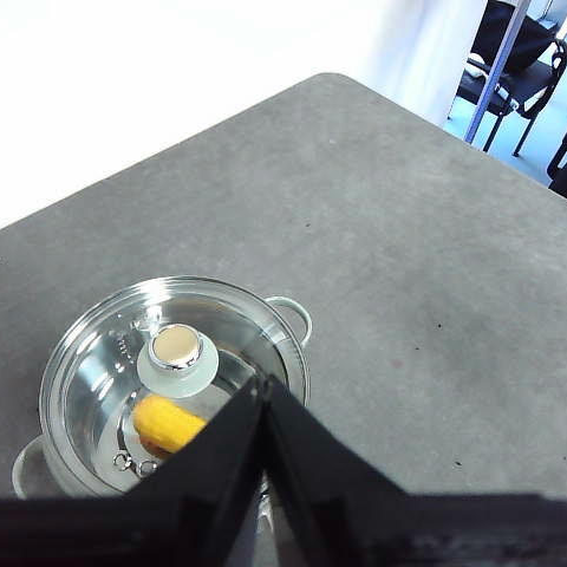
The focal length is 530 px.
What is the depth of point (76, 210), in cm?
81.1
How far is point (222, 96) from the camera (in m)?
0.936
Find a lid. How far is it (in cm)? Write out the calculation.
Position in the image: (184, 339)
Opposite edges: (43, 430), (277, 313)
Apparent span = √((277 - 43)² + (430 - 313)²) = 262 px
Real span ≈ 24.2 cm
Depth = focal length × real span / apparent span = 530 × 24.2 / 262 = 49.0 cm
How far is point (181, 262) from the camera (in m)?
0.759
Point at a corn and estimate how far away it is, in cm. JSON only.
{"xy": [163, 424], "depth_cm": 52.0}
